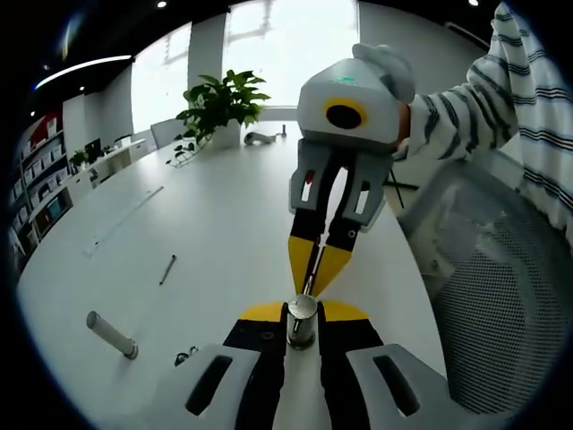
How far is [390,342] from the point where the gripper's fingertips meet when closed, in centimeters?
10.9

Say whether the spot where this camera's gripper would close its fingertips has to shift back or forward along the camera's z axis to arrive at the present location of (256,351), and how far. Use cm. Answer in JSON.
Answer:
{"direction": "back", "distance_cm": 5.7}

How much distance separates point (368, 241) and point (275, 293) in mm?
155

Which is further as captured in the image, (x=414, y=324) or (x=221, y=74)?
(x=221, y=74)

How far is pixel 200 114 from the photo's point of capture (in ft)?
2.001

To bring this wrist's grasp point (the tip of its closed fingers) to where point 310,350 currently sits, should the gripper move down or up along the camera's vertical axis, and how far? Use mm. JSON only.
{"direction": "down", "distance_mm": 59}

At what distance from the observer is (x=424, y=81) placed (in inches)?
57.65

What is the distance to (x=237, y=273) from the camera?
0.699 feet

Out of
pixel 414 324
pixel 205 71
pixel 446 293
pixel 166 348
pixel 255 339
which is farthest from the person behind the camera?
pixel 205 71

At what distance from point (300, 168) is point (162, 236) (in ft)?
0.866

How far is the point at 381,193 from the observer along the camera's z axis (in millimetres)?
137

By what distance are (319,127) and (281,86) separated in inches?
97.63

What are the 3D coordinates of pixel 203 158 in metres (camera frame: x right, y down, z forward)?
(-0.369, -0.237, 0.639)

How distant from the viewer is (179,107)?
7.437 ft

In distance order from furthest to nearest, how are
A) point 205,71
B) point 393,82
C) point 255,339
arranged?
1. point 205,71
2. point 393,82
3. point 255,339

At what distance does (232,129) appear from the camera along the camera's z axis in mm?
709

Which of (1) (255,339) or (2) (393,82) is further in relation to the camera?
(2) (393,82)

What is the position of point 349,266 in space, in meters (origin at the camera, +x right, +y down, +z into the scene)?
(0.063, 0.059, 0.228)

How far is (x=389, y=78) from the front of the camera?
0.289 feet

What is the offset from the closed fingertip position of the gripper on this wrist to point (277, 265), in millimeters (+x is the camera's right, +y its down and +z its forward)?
(-31, -2, 112)

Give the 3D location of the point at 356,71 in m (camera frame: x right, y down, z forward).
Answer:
(0.036, -0.093, 0.088)

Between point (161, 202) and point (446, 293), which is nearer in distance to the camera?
point (446, 293)

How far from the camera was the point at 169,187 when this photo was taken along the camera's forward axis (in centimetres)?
42.1

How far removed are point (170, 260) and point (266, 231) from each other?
0.152 meters

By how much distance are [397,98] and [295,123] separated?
5.350 feet

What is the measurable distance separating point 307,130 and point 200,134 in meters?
0.675

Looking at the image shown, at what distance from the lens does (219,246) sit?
0.249 meters
